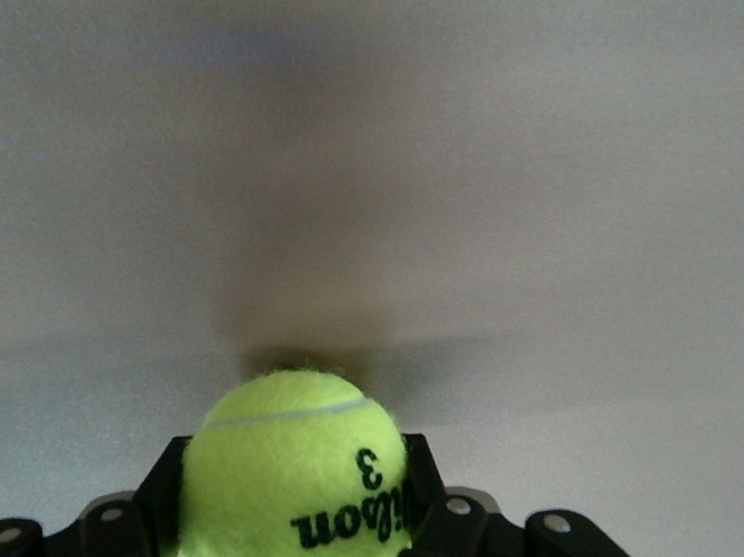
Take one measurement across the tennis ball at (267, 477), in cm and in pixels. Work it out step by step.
Actual size ≈ 5.2 cm
Endpoints: (184, 477), (405, 477)
Size in pixels = 405 − 184 = 221 px
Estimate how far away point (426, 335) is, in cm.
15.1
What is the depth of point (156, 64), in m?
0.112
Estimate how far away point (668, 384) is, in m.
0.163
